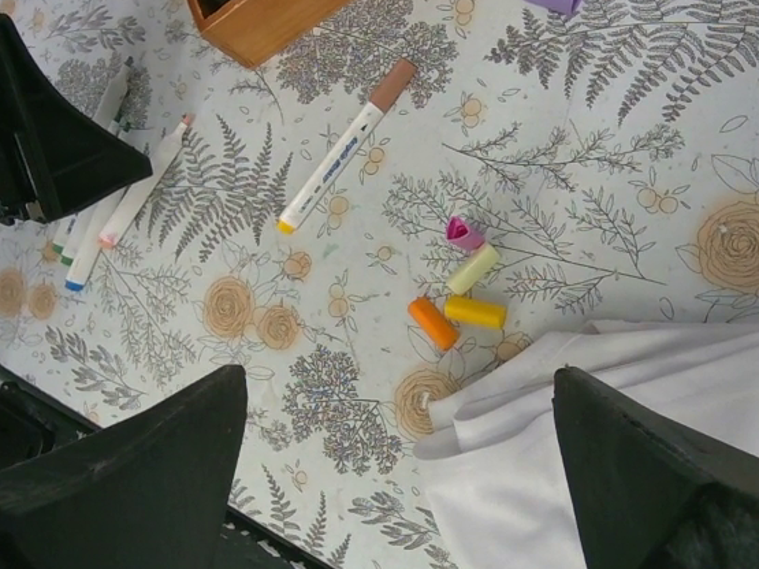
Would the left arm have the shorter reach to the purple cap at (560, 2), if arms stood at the photo's left and right edges?
no
Which side edge, right or left, could the purple cap at (560, 2) reach only after the longer sideways trip?
left
